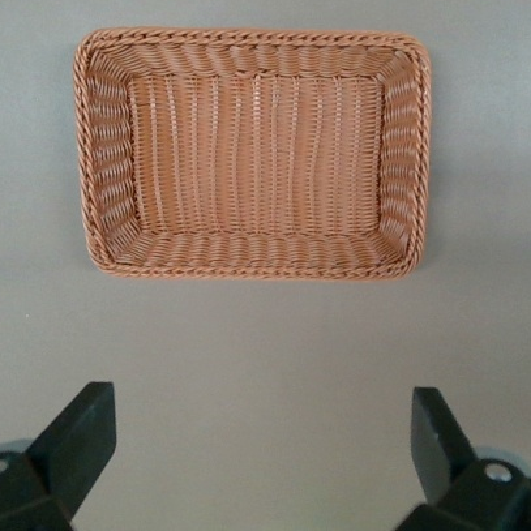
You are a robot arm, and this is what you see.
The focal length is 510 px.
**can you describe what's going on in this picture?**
a rectangular woven basket in a brownish-orange colour sits on a plain grey surface, with nothing inside it. two black gripper fingers reach in from the bottom corners, spread apart and not holding anything.

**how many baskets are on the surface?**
there's just one basket.

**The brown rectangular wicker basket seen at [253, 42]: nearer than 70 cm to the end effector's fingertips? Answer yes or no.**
yes

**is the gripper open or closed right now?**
open

